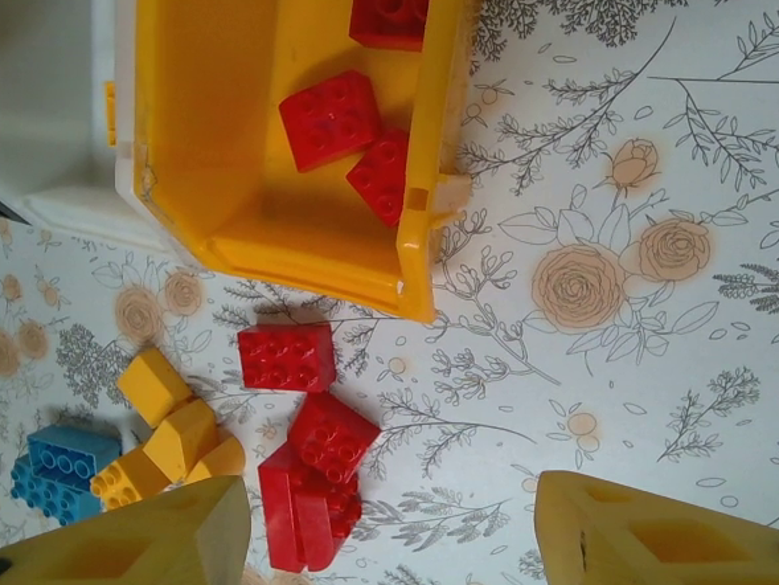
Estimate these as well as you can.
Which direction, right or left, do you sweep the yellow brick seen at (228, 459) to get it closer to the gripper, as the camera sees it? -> right
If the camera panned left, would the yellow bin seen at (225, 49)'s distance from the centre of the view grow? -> no
